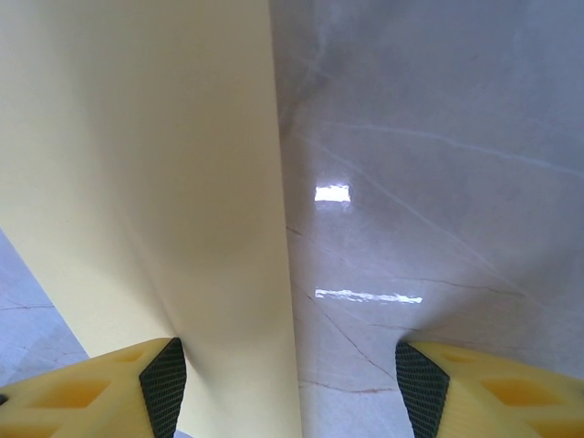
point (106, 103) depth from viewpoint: 6.6cm.
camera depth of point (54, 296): 11.8cm.
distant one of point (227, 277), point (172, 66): Point (227, 277).
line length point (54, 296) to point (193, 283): 6.2cm.
